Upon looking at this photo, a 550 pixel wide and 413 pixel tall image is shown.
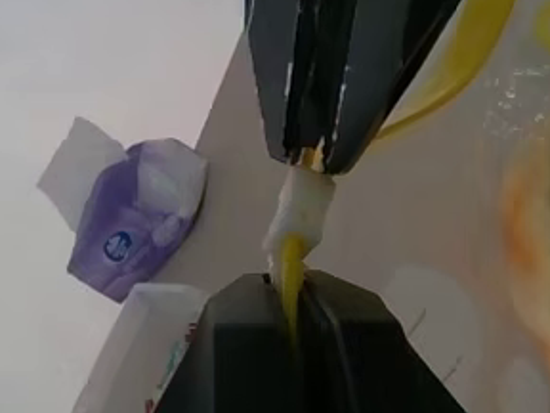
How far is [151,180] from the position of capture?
612mm

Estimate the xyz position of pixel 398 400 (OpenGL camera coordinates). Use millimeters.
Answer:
(11, -17, -67)

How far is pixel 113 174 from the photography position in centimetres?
61.7

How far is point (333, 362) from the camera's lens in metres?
0.071

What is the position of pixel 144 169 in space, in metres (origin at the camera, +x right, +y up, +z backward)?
(-0.108, 0.030, -0.614)

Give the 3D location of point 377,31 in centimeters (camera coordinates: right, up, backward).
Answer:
(1.1, 1.9, -8.4)

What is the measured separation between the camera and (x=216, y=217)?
585 mm

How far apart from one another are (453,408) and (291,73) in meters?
0.041

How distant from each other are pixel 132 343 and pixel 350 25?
450 millimetres

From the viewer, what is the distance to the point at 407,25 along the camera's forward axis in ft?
0.277

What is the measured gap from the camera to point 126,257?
2.029 feet

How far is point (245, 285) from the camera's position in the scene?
0.283ft

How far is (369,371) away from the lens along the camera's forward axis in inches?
2.72

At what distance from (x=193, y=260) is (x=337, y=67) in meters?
0.496

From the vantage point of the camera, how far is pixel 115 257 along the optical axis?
2.033 feet
